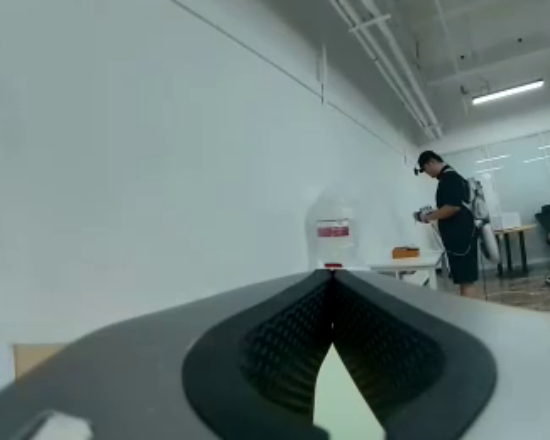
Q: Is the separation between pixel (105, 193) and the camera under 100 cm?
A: yes
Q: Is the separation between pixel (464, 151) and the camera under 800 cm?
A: yes
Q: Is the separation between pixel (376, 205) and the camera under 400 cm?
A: yes
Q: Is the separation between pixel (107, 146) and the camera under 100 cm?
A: yes
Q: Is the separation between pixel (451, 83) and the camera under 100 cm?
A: no
